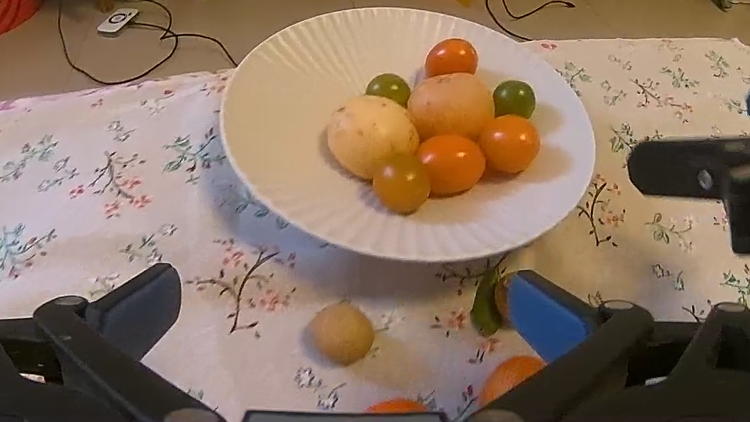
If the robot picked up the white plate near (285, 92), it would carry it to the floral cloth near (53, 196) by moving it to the left in the frame.
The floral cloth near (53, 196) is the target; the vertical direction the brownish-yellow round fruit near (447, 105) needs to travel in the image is down.
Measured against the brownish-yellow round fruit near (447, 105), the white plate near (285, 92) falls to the left in the image.
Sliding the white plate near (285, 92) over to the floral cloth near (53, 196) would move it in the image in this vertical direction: down.
